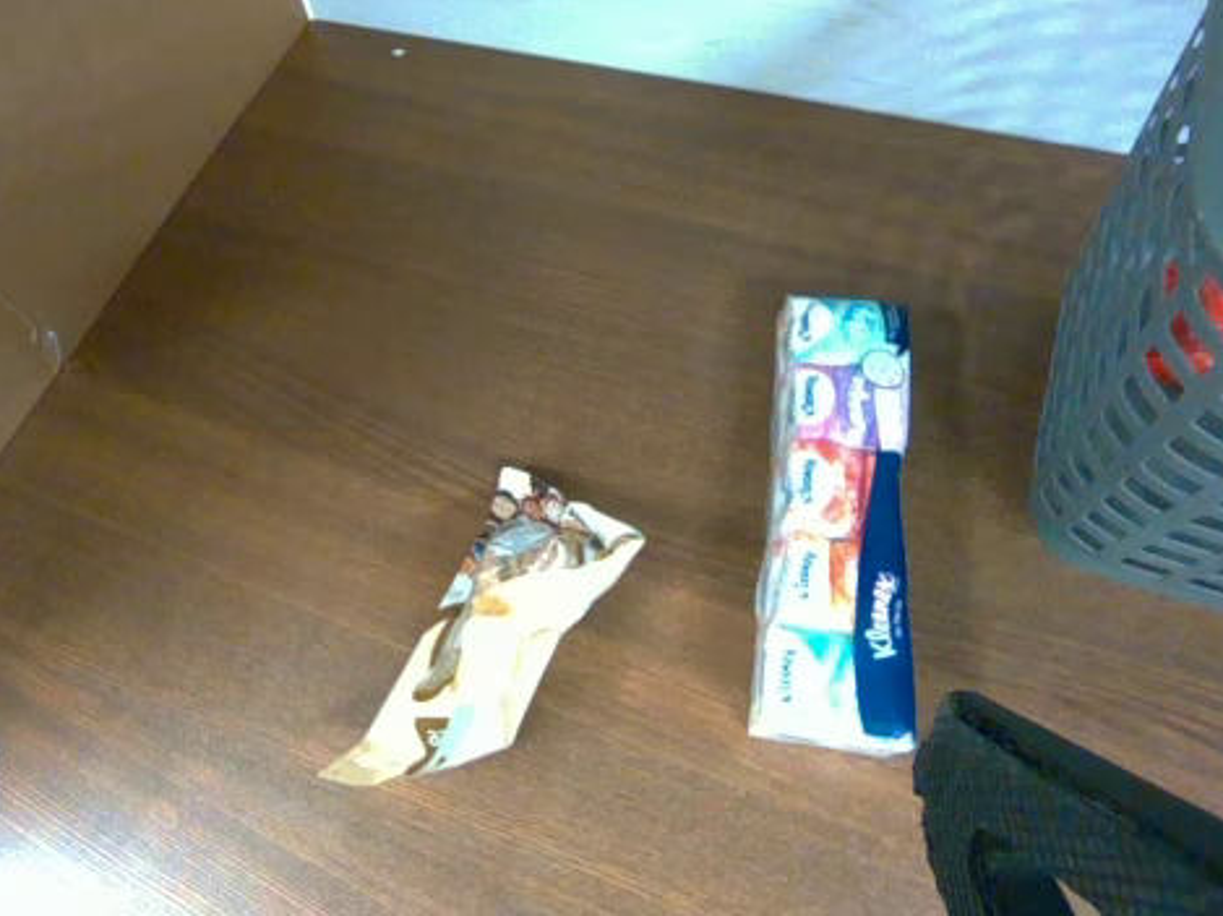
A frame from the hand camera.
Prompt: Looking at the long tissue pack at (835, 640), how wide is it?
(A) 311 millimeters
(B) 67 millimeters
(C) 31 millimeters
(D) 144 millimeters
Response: (B) 67 millimeters

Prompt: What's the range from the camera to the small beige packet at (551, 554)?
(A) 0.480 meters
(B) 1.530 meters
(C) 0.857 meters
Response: (A) 0.480 meters

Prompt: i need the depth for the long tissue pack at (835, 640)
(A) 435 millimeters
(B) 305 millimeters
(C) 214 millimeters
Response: (A) 435 millimeters

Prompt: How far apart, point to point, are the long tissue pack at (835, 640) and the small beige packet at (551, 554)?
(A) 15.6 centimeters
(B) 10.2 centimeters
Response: (A) 15.6 centimeters

